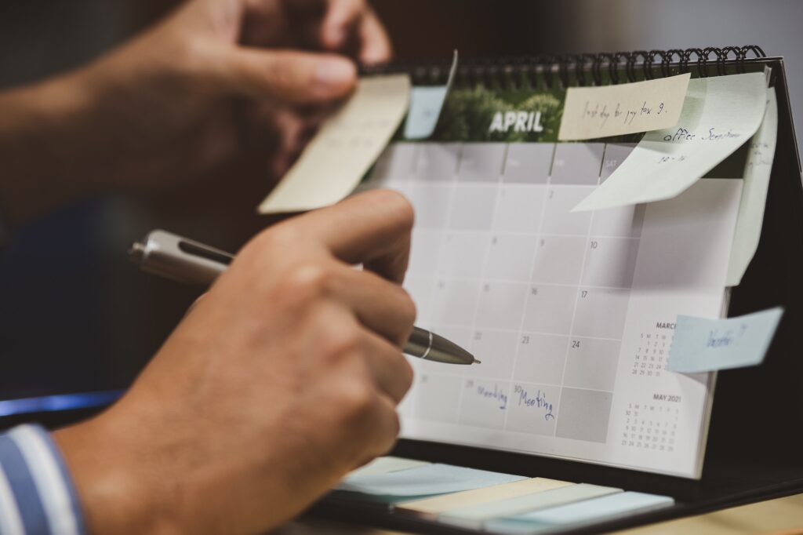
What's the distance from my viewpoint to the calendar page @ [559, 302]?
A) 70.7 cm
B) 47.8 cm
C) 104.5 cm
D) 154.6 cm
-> B
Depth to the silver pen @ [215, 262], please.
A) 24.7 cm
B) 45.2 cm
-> B
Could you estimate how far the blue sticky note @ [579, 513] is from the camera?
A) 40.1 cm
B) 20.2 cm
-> A
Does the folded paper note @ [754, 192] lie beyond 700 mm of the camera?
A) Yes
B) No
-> B
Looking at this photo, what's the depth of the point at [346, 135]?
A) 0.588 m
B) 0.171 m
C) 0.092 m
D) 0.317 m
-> A
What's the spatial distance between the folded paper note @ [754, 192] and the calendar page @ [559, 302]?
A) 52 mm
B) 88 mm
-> B
